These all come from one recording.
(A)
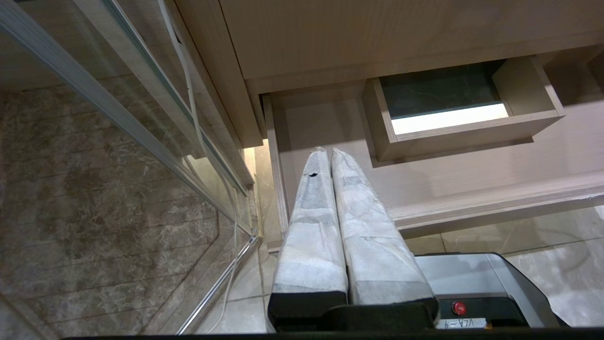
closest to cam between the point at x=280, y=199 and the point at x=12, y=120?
point at x=280, y=199
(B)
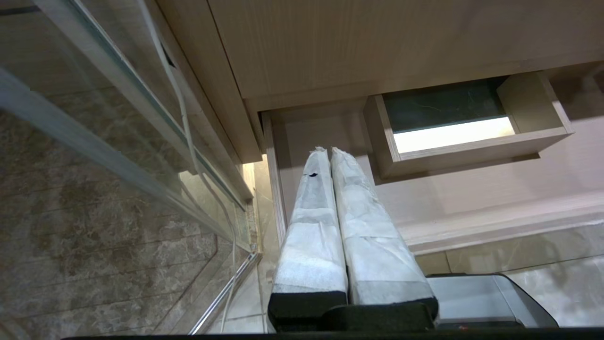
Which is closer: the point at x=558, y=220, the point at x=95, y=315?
point at x=558, y=220
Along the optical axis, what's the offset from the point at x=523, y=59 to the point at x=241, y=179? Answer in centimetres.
18.1
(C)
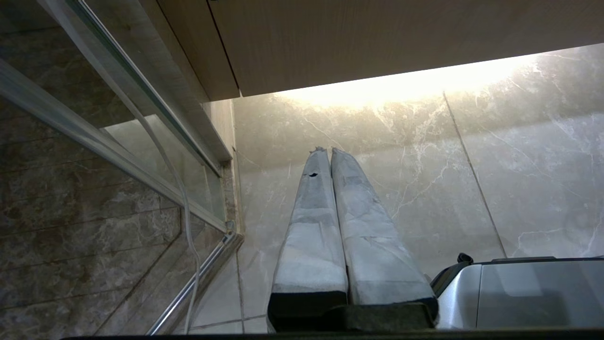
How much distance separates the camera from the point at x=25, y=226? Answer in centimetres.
63.2
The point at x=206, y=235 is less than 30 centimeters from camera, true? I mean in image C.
No
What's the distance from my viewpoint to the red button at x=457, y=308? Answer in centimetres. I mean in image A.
62.9
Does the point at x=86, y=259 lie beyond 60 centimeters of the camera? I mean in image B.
Yes
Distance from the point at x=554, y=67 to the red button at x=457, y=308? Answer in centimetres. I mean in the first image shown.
73.7
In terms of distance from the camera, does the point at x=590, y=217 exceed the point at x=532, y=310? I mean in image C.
Yes
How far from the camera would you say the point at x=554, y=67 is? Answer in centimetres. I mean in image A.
83.9
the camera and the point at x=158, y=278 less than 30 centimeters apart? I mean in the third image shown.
No
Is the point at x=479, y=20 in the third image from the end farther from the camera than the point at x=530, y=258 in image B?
No
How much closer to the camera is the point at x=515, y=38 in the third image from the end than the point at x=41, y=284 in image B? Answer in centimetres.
26.4
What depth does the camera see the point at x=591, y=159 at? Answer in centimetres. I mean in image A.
76.0
